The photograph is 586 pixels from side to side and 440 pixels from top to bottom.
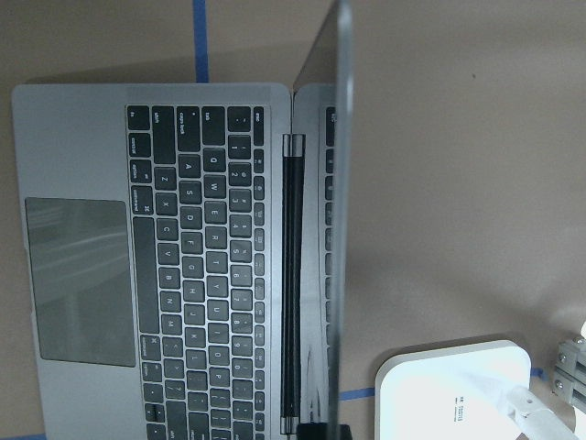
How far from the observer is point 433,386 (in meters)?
0.41

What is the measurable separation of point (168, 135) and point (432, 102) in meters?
0.22

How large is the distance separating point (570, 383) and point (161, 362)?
40.0 cm

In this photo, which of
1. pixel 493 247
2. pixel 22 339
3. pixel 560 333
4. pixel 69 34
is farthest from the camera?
pixel 560 333

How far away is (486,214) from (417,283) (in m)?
0.09

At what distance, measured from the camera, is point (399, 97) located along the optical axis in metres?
0.36

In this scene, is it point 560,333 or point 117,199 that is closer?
point 117,199

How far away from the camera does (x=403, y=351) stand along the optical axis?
1.348 ft

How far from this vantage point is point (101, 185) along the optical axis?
0.32 m

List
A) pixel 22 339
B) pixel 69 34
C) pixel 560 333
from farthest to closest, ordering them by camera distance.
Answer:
pixel 560 333, pixel 22 339, pixel 69 34

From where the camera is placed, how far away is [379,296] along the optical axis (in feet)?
1.30

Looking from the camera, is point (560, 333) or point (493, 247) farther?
point (560, 333)

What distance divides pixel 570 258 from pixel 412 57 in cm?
25.8

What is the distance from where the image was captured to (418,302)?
0.40 m

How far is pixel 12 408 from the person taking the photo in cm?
35.0

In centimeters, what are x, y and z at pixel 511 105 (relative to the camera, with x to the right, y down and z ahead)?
(19.7, -10.5, 38.3)

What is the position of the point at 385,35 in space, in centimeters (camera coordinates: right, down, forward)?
(7.7, -15.4, 35.2)

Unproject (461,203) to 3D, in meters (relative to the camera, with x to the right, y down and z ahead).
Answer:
(0.155, -0.016, 0.392)

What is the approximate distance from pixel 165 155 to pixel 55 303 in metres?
0.15

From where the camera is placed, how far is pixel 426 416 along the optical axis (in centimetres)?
41.2

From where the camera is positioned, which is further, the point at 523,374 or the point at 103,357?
the point at 523,374

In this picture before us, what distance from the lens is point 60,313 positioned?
34.4cm

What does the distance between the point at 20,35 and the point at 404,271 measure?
0.36m
